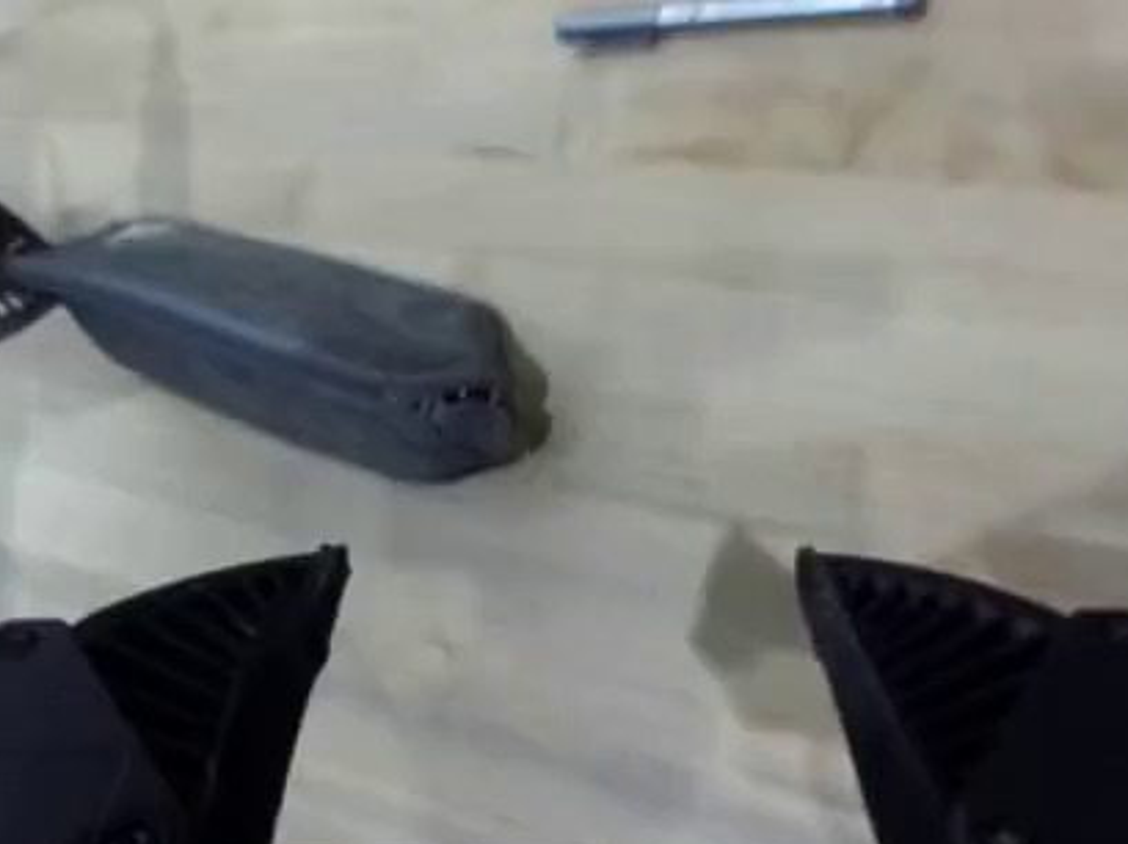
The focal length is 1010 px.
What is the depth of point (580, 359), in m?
0.407
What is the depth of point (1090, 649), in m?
0.134
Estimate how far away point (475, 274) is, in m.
0.428
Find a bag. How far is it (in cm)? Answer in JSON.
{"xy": [290, 340], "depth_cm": 35.6}
